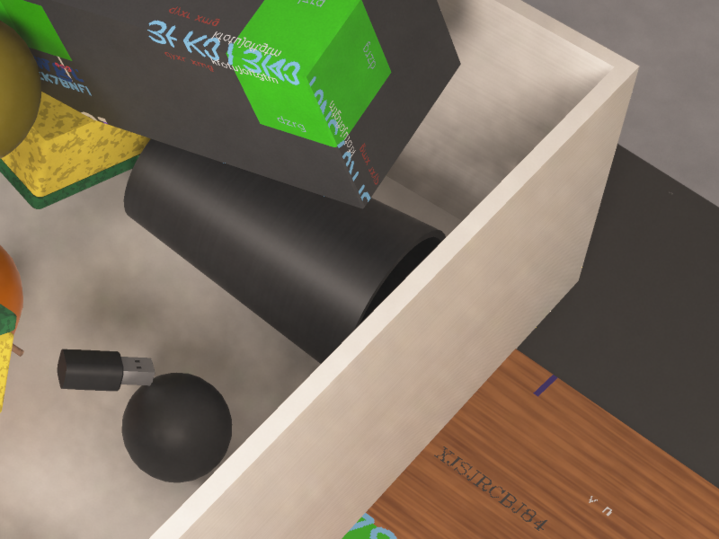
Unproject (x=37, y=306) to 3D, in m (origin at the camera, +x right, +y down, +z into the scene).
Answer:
(-0.124, 0.014, 0.975)

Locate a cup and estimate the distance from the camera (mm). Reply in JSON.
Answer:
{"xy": [278, 242], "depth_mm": 937}

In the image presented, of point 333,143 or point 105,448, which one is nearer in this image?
point 333,143

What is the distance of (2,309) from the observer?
31.85 inches

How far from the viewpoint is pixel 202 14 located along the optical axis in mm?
867

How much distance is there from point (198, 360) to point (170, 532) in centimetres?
20.2

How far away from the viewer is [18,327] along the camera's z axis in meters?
0.97

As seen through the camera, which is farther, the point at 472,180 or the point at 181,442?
the point at 472,180

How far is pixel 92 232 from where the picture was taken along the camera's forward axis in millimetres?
1004

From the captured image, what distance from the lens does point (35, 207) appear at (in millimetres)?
967

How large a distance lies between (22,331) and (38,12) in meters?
0.13

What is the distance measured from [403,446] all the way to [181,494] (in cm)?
8.3

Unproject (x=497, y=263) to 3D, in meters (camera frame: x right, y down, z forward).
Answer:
(0.049, -0.002, 0.910)

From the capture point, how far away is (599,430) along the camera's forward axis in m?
0.97

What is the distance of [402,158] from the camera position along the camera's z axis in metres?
1.03

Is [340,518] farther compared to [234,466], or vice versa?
[340,518]

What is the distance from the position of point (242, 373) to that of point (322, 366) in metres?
0.15

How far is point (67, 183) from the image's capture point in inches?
38.13
